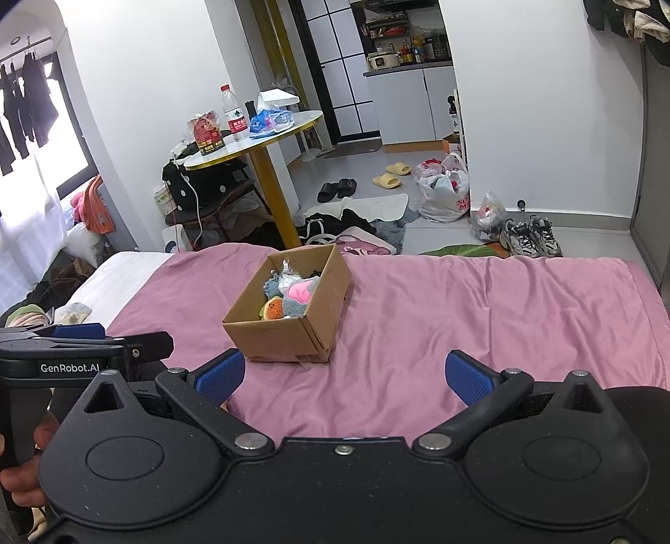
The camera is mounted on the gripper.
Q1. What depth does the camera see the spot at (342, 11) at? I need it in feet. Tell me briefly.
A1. The spot at (342, 11) sits about 7.1 ft away.

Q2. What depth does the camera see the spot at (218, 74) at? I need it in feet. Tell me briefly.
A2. The spot at (218, 74) sits about 4.4 ft away.

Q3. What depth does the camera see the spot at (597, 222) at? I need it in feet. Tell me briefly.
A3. The spot at (597, 222) sits about 3.7 ft away.

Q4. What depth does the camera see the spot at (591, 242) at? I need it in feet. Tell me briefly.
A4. The spot at (591, 242) sits about 3.6 ft away.

